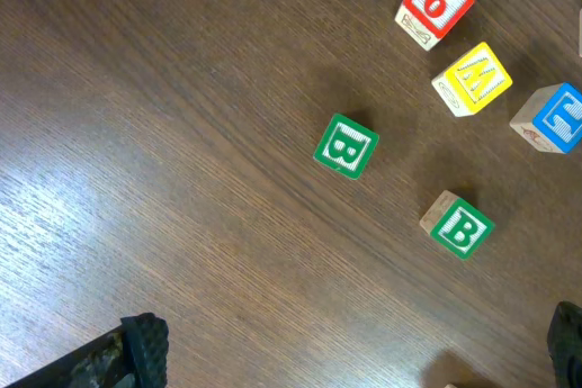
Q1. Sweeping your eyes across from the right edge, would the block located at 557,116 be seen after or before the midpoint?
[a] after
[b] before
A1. b

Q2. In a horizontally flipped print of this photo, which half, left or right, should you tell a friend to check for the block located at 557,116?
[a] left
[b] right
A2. a

